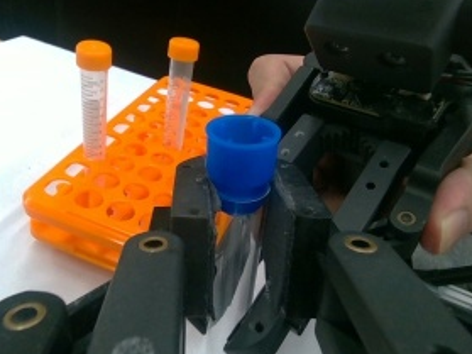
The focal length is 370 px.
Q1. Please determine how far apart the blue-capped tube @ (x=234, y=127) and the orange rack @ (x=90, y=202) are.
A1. The distance is about 167 mm.

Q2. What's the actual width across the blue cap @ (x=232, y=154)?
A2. Around 17 mm, I'd say.

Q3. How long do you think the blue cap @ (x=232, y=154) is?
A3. I'd say 26 mm.

